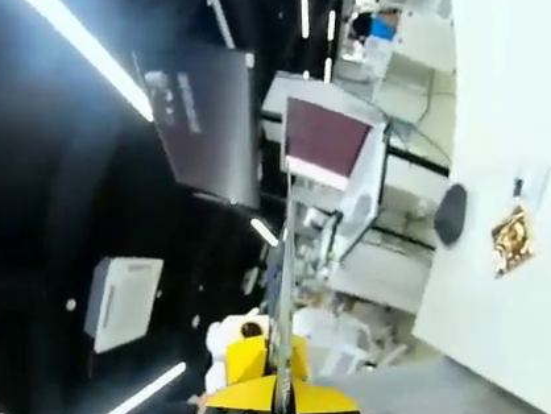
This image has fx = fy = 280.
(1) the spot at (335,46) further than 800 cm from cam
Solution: no
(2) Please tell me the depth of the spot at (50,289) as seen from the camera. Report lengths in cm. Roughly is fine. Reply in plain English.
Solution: About 165 cm from the camera.
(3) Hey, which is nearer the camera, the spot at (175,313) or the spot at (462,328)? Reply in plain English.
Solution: The spot at (462,328) sits closer.
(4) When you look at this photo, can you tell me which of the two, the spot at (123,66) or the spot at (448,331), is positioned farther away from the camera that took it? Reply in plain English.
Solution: The spot at (123,66).
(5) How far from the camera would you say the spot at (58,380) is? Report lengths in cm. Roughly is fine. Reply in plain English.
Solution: It's 169 cm away.
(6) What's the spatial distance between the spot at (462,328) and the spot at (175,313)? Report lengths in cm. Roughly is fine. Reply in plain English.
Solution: They're about 386 cm apart.
